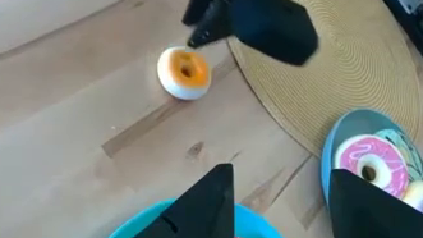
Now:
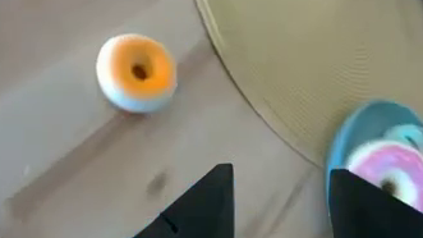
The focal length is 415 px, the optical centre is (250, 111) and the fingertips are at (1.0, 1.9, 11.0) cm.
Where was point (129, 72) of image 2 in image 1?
[179, 71]
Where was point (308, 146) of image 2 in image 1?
[306, 138]
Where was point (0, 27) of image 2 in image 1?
[97, 38]
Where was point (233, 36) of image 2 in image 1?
[250, 55]
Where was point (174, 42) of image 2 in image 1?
[209, 55]
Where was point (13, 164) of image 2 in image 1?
[103, 124]
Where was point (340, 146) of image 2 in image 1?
[331, 140]
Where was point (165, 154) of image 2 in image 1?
[201, 131]
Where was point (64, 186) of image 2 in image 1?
[136, 141]
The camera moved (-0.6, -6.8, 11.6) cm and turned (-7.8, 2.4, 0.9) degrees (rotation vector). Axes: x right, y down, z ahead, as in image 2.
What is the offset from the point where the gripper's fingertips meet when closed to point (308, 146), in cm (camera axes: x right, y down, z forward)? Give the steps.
Match in image 1: (306, 138)
Lens distortion: small
With the camera's turn undone = (306, 138) rotated by (7.8, -2.4, -0.9) degrees = (288, 81)
Parallax in y = 81 - 146 = -65 px
Pixels from centre = 81 - 111 = -30 px
Depth = (focal length · move down - pixels from centre · move ahead) / parallax = (415 · (-6.8) - (-30) · 11.6) / (-65) = (-2822 - (-348)) / (-65) = -2474 / (-65) = 38.1 cm
Right of the camera = (x - centre x) · depth / focal length = (308 - 250) · 38.1 / 415 = 5.3 cm
Down from the camera = (y - centre y) · depth / focal length = (146 - 111) · 38.1 / 415 = 3.2 cm
Offset = (right, down, depth) - fingertips = (5.3, 3.2, 38.1) - (1.0, 1.9, 11.0) = (4.3, 1.3, 27.1) cm
Between the fingers? no
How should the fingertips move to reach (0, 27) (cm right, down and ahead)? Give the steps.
Match in image 1: (97, 38)
Lens distortion: small
With the camera's turn undone = (97, 38) rotated by (7.8, -2.4, -0.9) degrees = (70, -21)
Parallax in x = 70 - 0 = 70 px
Pixels from centre = 70 - 250 = -180 px
Depth = (focal length · move right - pixels from centre · move ahead) / parallax = (415 · (-0.6) - (-180) · 11.6) / 70 = (-249 - (-2088)) / 70 = 1839 / 70 = 26.3 cm
Right of the camera ≈ -16.0 cm
Down from the camera ≈ -5.4 cm
Offset = (right, down, depth) - fingertips = (-16.0, -5.4, 26.3) - (1.0, 1.9, 11.0) = (-17.0, -7.3, 15.3) cm
Between the fingers? no
